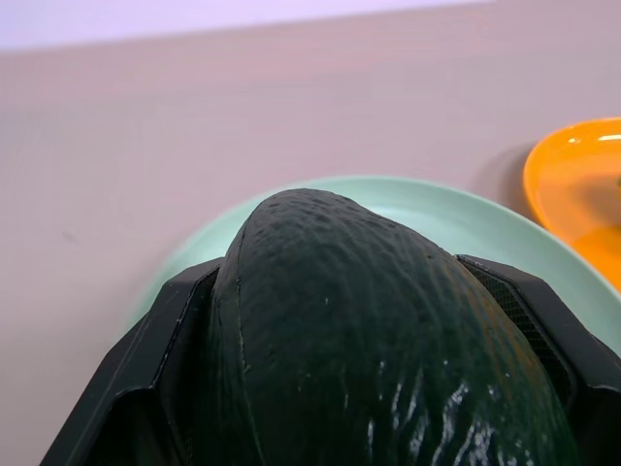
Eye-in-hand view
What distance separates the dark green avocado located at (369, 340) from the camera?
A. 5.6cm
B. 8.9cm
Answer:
A
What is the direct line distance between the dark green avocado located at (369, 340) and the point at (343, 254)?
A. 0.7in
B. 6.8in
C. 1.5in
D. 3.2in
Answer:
A
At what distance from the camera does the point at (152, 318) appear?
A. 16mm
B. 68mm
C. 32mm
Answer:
B
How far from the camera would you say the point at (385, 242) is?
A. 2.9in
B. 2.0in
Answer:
A
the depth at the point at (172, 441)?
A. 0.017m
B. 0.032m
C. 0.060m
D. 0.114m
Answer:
C
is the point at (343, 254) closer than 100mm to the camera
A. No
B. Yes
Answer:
B
